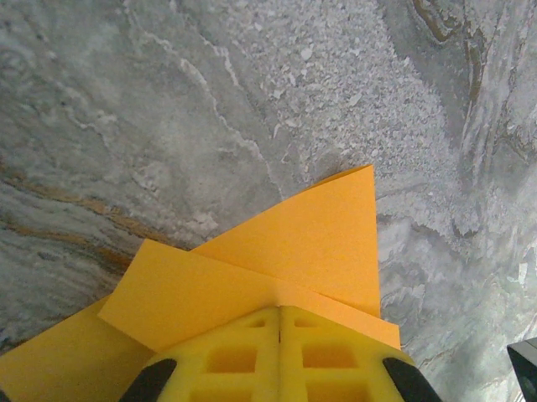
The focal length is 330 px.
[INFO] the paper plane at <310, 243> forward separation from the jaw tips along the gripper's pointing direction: 0.011 m.
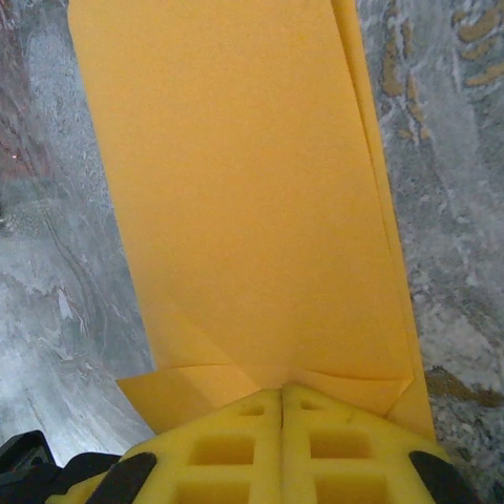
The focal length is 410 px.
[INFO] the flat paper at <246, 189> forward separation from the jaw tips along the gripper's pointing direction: 0.020 m.
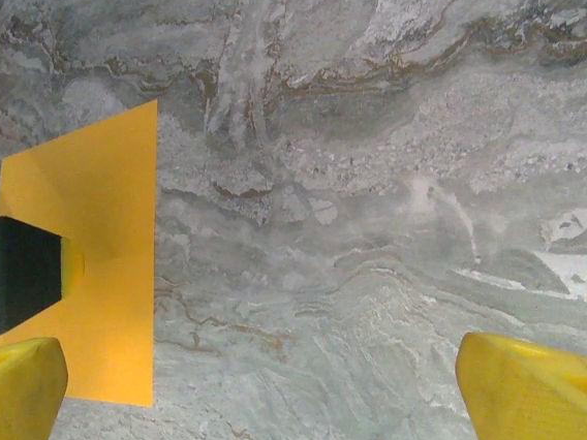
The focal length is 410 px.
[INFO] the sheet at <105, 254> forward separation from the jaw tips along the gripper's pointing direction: 0.167 m.
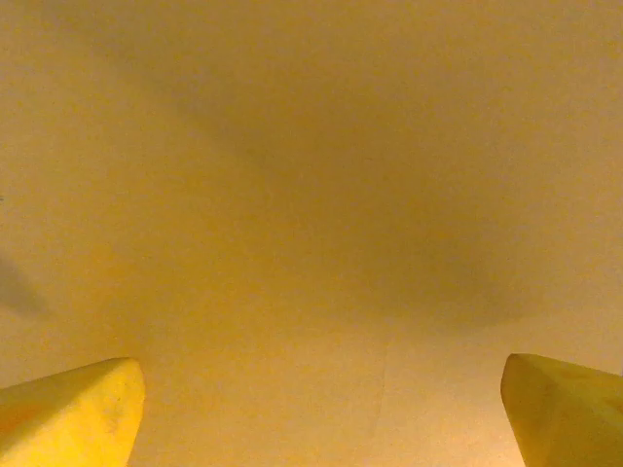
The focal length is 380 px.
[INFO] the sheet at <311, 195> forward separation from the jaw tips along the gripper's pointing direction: 0.018 m.
